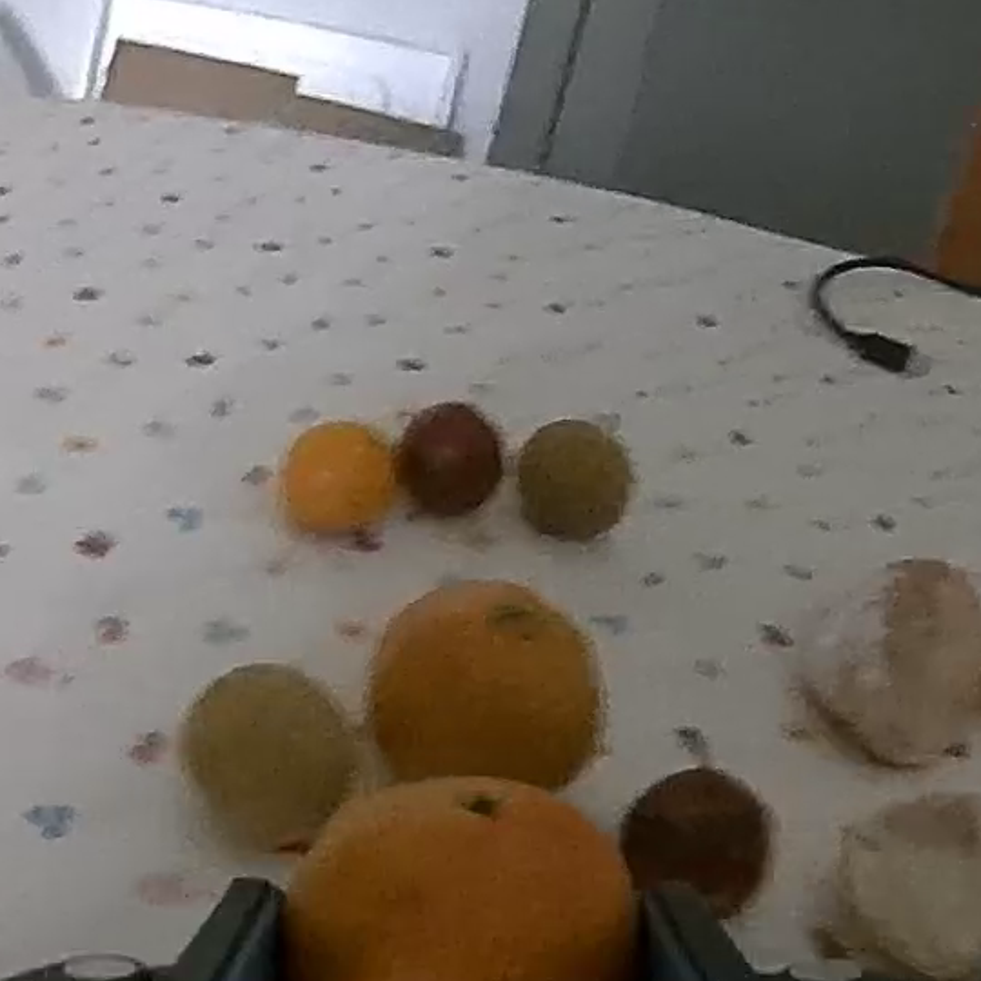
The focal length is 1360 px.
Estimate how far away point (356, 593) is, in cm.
27.1
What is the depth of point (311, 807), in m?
0.203
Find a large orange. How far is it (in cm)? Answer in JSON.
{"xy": [458, 923], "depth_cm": 13.7}
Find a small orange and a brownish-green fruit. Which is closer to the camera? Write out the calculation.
Small orange: pixel (336, 473), depth ≈ 27.7 cm
Brownish-green fruit: pixel (266, 743), depth ≈ 20.0 cm
Compare the depths: 20.0 < 27.7
Closer to the camera: brownish-green fruit
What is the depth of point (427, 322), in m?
0.387
